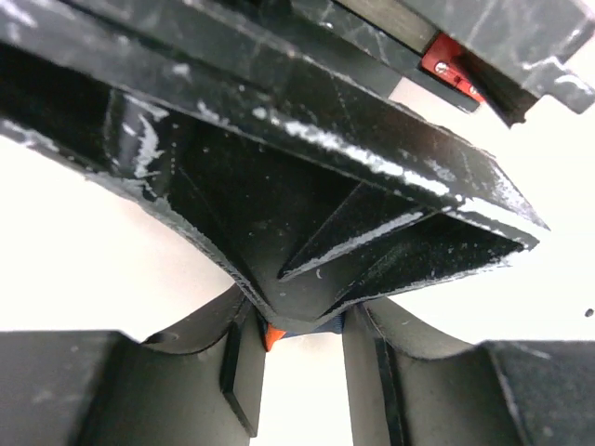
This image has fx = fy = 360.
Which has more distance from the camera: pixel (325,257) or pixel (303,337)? Pixel (303,337)
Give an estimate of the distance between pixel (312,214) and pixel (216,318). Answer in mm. Around 38 mm
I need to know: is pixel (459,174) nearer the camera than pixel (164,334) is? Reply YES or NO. YES
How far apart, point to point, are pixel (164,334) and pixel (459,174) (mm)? Around 65 mm
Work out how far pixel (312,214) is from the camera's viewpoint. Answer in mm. Around 72 mm
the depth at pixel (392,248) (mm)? Around 82 mm
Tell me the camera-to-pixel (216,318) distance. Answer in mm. Around 89 mm
